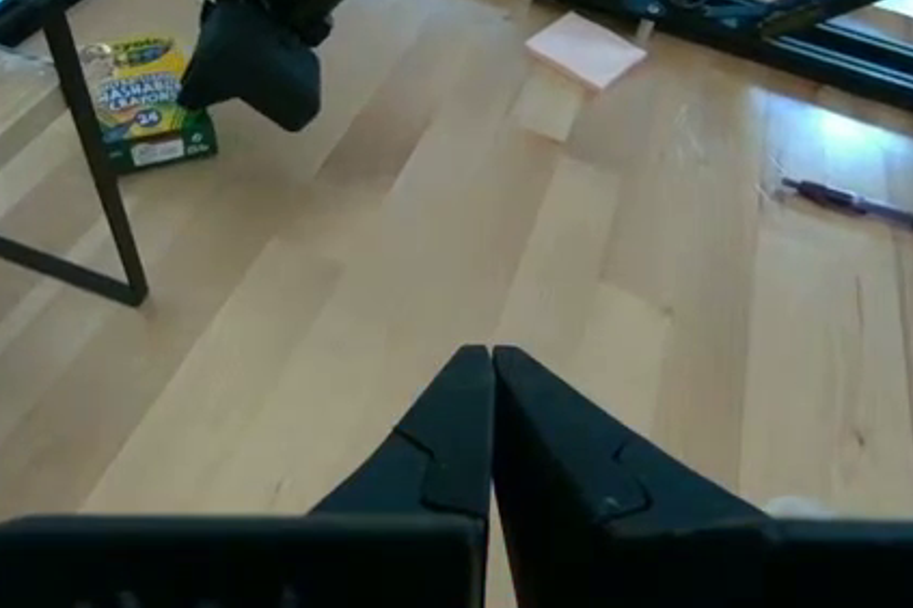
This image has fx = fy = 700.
Can you tell me the distance from the gripper's fingers to the yellow-green crayon box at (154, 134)? Answer in centimetres. Answer: 36.5 cm
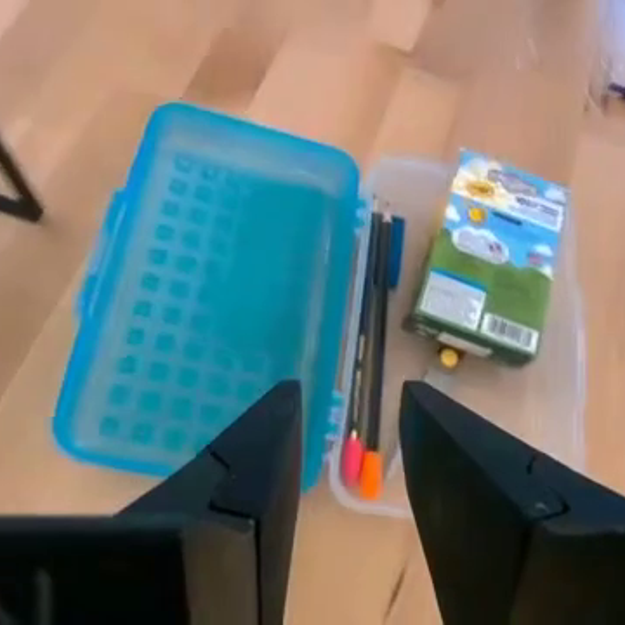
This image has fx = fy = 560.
Can you tell me the distance from the gripper's fingers to the yellow-green crayon box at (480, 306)? Answer in centimetres. Answer: 22.6 cm
